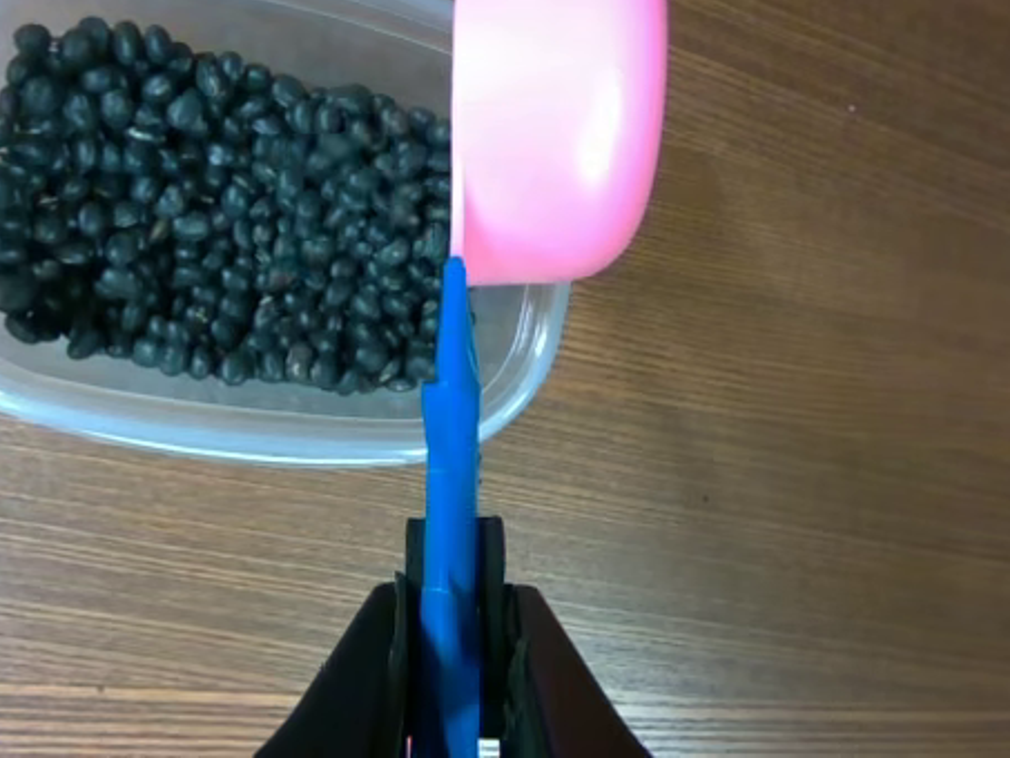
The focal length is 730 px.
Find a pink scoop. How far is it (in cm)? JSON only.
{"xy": [562, 36], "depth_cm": 10.5}
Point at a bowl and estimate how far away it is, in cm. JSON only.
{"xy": [186, 420], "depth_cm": 17.3}
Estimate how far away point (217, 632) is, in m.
0.246
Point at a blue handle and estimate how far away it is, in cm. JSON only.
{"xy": [449, 725], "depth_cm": 7.7}
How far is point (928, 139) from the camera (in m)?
0.309
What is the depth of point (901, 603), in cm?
32.3
